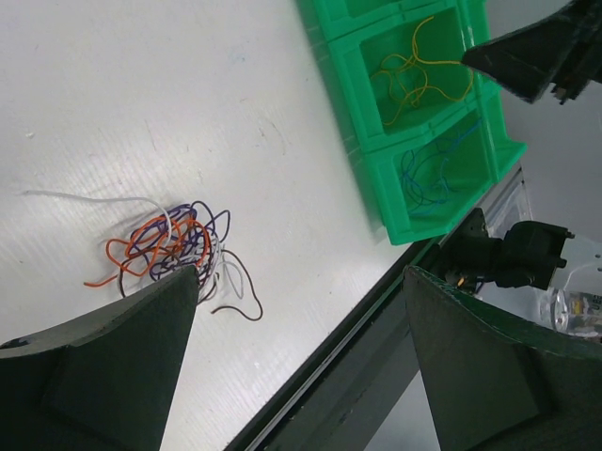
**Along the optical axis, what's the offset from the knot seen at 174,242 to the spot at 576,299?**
roughly 51.8 cm

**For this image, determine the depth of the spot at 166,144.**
roughly 29.7 cm

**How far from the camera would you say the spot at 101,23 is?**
roughly 26.4 cm

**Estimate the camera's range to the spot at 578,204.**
roughly 73.1 cm

